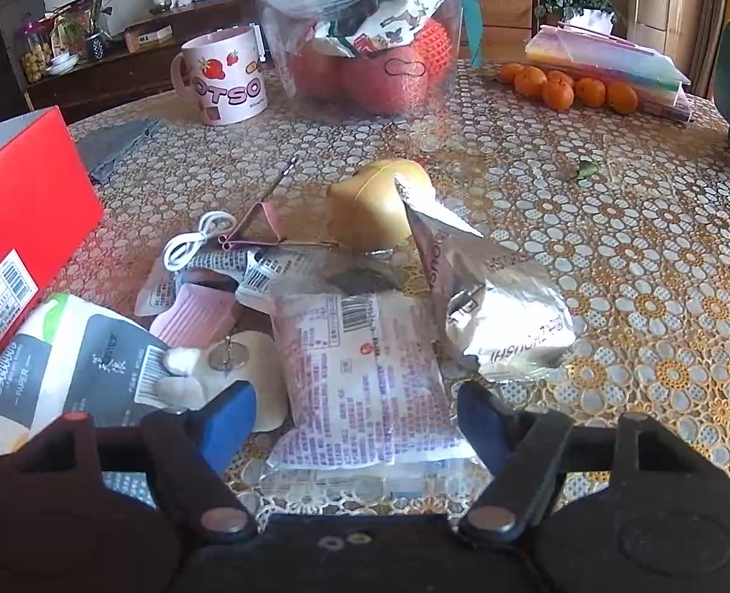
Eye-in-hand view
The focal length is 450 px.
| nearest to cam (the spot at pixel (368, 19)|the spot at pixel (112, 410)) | spot at pixel (112, 410) |
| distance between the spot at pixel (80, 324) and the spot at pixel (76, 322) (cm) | 0.2 |
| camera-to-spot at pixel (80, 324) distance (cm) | 18.0 |
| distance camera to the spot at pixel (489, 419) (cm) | 10.4 |
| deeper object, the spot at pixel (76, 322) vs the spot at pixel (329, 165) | spot at pixel (329, 165) |
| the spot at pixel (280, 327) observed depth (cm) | 17.8 |
